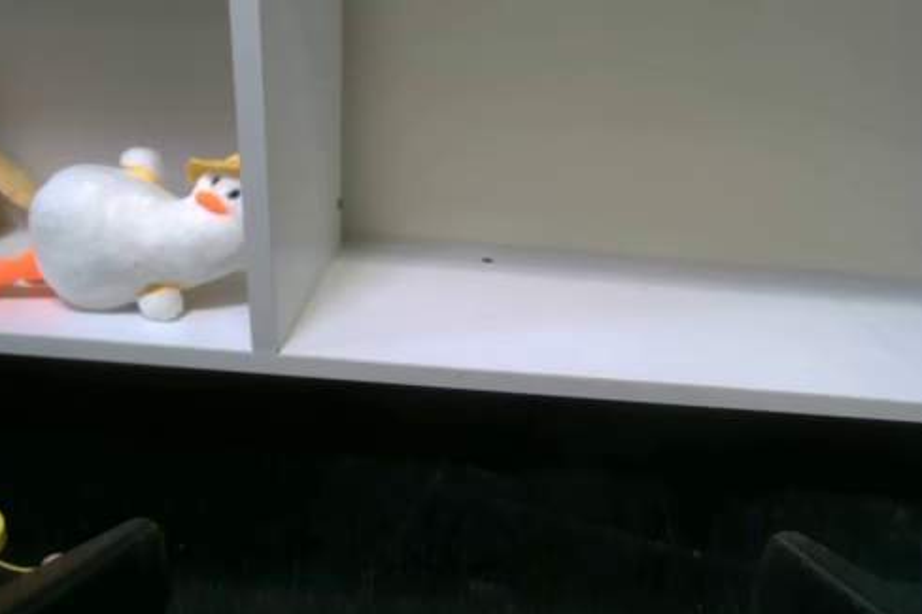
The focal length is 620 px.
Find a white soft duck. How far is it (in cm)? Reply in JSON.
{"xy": [133, 244], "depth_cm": 34.8}
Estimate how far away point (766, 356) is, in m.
0.385
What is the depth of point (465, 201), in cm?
50.4
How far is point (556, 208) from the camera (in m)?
0.505
